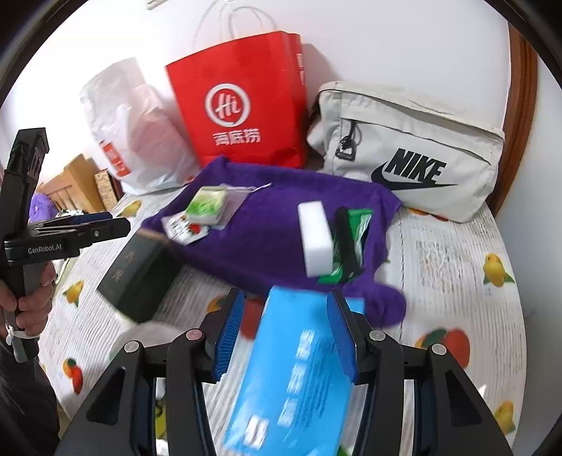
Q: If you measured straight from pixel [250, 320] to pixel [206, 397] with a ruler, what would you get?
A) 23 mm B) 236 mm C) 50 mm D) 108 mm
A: D) 108 mm
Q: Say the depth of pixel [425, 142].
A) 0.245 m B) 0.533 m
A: A) 0.245 m
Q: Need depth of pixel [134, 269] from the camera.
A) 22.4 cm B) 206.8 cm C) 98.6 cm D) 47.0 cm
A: A) 22.4 cm
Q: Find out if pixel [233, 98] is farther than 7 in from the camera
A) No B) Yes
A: B) Yes
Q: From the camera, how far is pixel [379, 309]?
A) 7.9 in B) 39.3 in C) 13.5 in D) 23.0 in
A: A) 7.9 in
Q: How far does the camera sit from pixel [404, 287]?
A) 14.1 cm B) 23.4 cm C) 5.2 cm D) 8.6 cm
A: B) 23.4 cm
